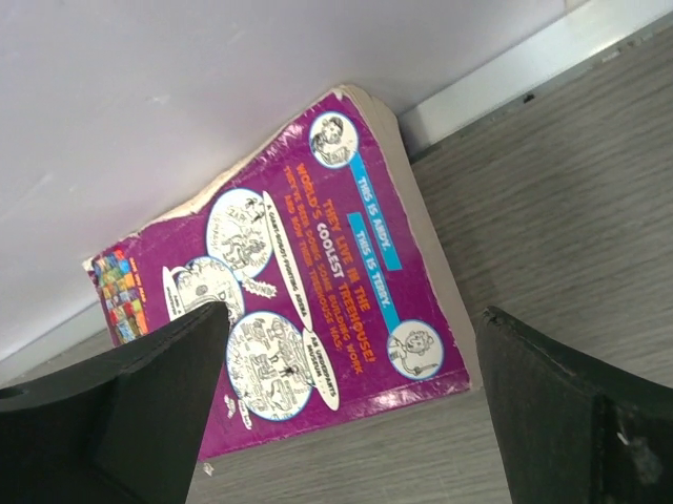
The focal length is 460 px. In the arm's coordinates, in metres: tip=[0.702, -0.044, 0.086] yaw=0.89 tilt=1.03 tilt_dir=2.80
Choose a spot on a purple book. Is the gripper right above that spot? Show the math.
Purple book: at (300, 242)
Going straight down, the gripper lands at: (391, 308)
Gap right in the picture ≈ -0.041 m
Gap up in the picture ≈ 0.028 m
Picture right, in the arm's axes = (cos(yaw), sin(yaw)) = (cos(0.89), sin(0.89)) = (0.629, 0.777)
Picture up, in the arm's axes = (-sin(yaw), cos(yaw)) = (-0.777, 0.629)
Move = gap right * picture right + gap up * picture up = -0.041 * (0.629, 0.777) + 0.028 * (-0.777, 0.629) = (-0.048, -0.014) m
Goal = tip + move = (0.702, -0.044) + (-0.048, -0.014) = (0.654, -0.058) m
Length of the move = sqrt((-0.048)^2 + (-0.014)^2) = 0.050 m
Lined up (within 0.02 m)? 0.050 >= 0.02, so no
